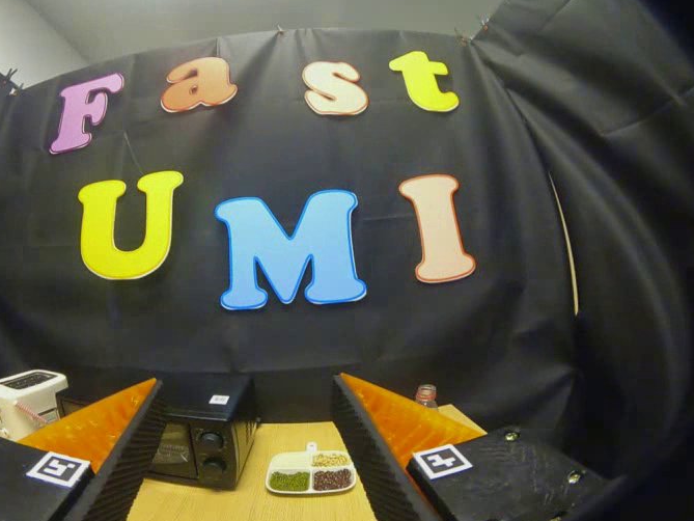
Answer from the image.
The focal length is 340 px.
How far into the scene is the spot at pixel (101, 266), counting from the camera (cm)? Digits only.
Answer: 65.6
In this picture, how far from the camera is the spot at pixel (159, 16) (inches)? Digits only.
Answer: 55.2
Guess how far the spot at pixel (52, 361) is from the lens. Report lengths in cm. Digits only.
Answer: 61.9
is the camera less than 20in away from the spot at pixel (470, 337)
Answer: no
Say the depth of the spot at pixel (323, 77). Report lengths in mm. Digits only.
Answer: 838
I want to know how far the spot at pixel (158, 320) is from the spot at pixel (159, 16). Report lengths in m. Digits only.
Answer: 2.307
